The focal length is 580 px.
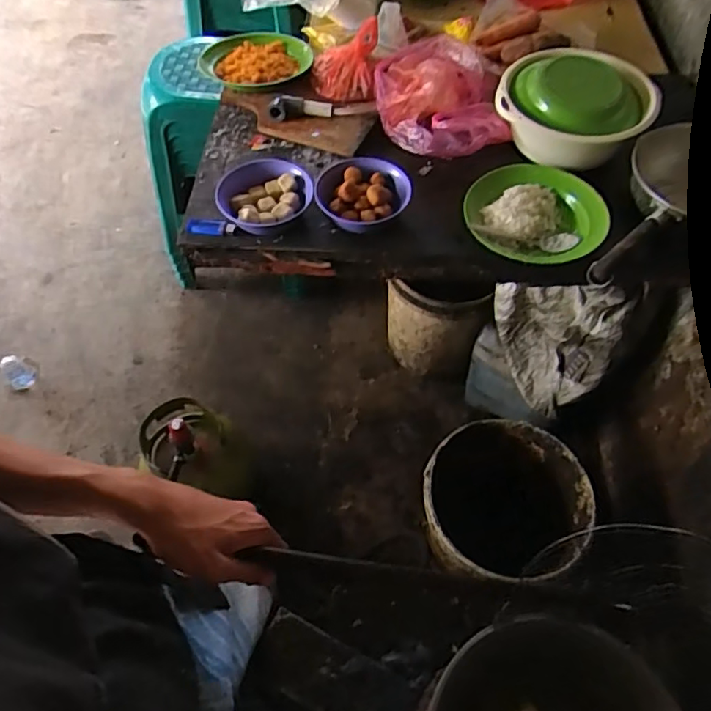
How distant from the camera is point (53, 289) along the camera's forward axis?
1.831 metres

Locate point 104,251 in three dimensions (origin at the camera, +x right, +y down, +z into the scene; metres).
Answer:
(-0.834, -0.347, 1.928)

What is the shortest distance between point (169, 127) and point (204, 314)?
615 mm

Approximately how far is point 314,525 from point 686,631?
0.792 metres

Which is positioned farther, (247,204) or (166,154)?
(166,154)

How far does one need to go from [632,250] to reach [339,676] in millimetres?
696

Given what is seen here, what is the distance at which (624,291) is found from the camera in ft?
3.562

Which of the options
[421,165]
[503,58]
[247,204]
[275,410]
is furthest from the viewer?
[275,410]

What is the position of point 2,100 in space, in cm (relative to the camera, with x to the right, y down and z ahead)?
(-144.3, -104.2, 237.3)

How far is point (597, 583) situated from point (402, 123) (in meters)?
0.939

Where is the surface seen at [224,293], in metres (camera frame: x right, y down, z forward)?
(-0.414, -0.196, 1.838)

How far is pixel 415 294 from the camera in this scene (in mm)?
1367

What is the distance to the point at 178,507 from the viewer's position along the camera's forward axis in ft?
1.499

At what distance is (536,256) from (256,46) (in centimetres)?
72.5

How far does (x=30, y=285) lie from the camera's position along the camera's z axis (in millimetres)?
1840

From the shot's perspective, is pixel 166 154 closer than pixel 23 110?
Yes

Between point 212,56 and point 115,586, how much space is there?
105.5 centimetres

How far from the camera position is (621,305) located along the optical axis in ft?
3.584

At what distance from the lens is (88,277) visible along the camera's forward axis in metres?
1.905

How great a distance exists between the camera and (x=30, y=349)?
170.1 cm

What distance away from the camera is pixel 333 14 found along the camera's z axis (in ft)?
4.163

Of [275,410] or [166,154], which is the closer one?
[166,154]

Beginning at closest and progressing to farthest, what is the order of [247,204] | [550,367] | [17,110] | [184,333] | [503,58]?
[247,204] < [503,58] < [550,367] < [184,333] < [17,110]
